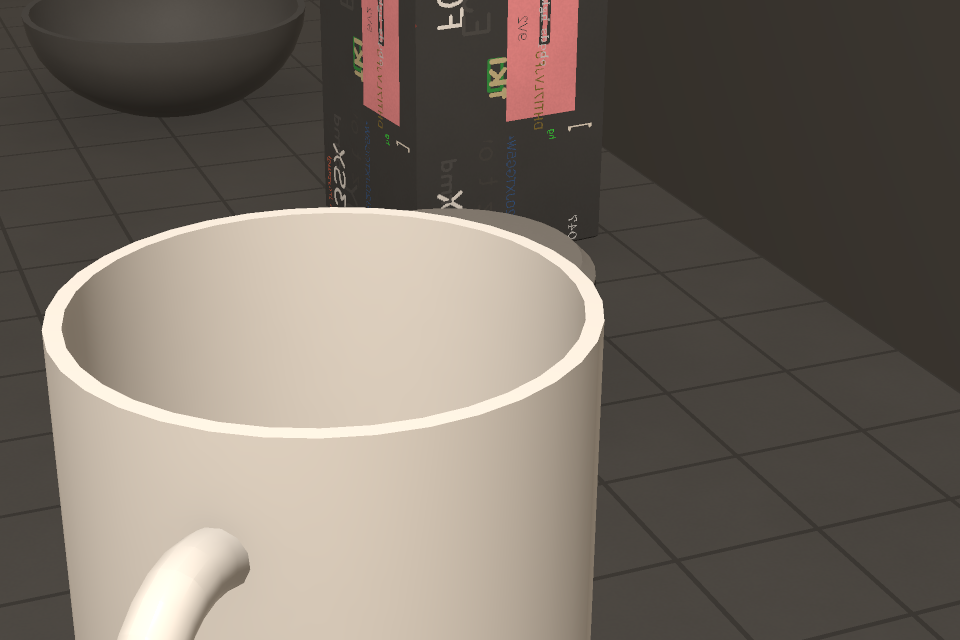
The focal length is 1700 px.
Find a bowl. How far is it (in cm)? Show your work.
Location: (163, 66)
Opposite edges: (38, 58), (287, 58)
Apparent span = 287 - 38 = 249 px
Actual span ≈ 10.2 cm
Depth = focal length * actual span / apparent span = 1700 * 10.2 / 249 = 69.6 cm
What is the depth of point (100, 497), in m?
0.255
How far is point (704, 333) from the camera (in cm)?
52.7
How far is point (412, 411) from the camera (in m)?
0.331
